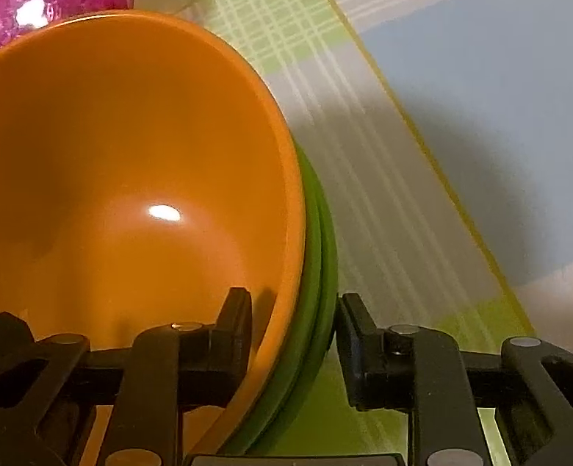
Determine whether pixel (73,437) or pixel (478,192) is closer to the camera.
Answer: pixel (73,437)
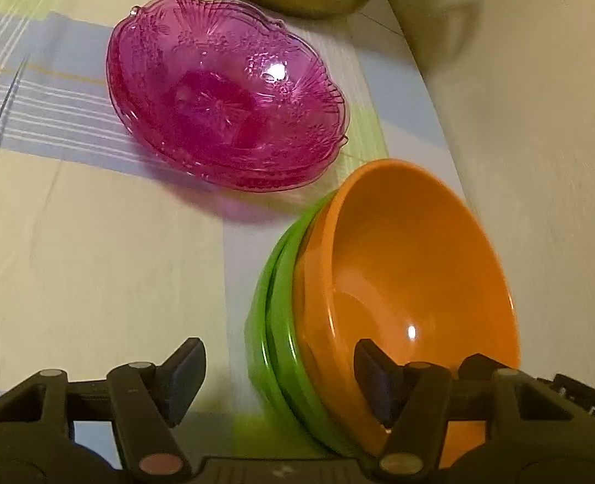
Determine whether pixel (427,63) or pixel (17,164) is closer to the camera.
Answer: pixel (17,164)
